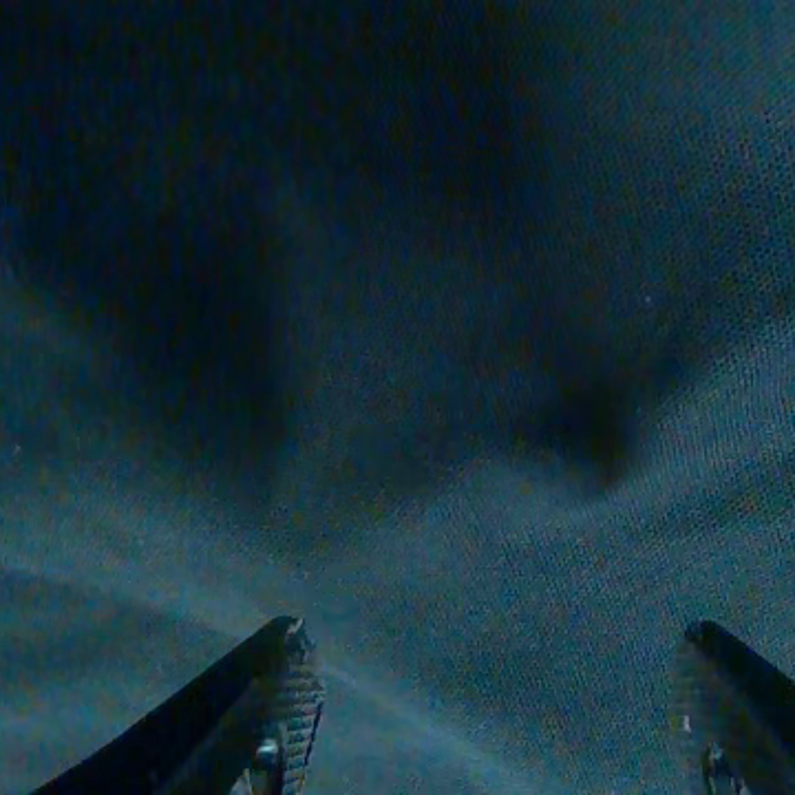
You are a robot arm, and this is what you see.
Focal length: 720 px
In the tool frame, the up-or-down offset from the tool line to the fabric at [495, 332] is 1.3 inches up.
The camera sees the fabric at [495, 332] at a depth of 4.5 inches.
